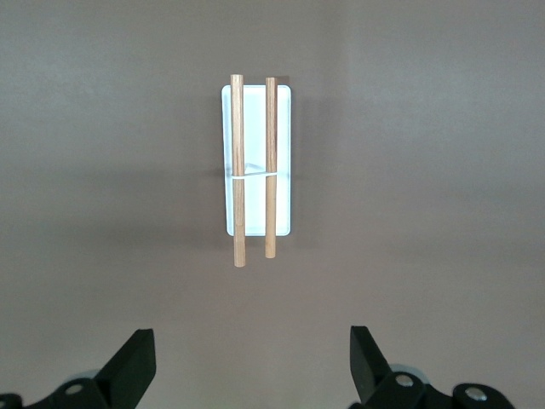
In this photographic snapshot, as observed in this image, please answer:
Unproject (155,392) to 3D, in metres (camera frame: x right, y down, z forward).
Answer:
(-0.232, 0.357, 0.634)

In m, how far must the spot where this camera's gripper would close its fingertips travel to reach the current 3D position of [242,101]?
0.288

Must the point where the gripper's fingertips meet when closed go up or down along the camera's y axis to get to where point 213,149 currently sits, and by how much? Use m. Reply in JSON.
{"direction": "up", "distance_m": 0.156}

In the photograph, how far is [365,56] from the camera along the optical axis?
0.499m

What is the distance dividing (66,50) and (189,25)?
188 mm

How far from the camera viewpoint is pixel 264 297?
59.1cm

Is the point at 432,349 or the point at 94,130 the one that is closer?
the point at 94,130

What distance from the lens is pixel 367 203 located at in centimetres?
55.3

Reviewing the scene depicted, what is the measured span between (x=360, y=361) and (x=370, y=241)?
0.456 metres

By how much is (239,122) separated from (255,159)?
132mm

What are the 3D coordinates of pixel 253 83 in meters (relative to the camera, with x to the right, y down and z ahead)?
(-0.033, -0.190, 0.505)

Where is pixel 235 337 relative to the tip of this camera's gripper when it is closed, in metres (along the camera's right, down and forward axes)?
(-0.063, 0.178, 0.446)

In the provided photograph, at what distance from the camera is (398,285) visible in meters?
0.590

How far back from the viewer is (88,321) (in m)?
0.595

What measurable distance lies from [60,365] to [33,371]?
0.167 feet

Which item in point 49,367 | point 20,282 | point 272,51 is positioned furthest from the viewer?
point 49,367

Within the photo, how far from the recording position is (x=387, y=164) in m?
0.538

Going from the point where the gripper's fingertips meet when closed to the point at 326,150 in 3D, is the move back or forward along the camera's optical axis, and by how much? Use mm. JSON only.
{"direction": "forward", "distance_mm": 366}

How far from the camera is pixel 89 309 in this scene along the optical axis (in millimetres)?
590

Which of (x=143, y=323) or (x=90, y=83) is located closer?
(x=90, y=83)

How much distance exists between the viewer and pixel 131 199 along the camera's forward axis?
0.544m

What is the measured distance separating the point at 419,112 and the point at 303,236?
0.272 meters

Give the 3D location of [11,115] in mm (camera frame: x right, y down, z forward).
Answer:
(-410, -144, 509)

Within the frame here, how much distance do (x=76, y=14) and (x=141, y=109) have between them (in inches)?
6.22

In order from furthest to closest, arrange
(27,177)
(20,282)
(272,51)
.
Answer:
(20,282)
(27,177)
(272,51)

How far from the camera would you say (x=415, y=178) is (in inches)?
21.44

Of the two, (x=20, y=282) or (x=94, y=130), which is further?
(x=20, y=282)
